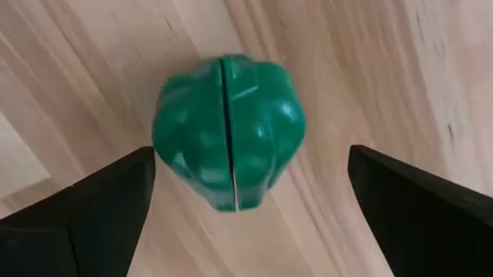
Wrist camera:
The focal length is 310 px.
Operator: How far back from the lens is the dark green toy pepper @ (229, 130)?
A. 8.9 cm
B. 4.5 cm
C. 2.3 cm
D. 1.2 cm
Robot: A
Operator: Need the left-right offset of the dark green toy pepper @ (229, 130) wrt the fingertips. Report lengths in cm.
Robot: 1.0 cm left
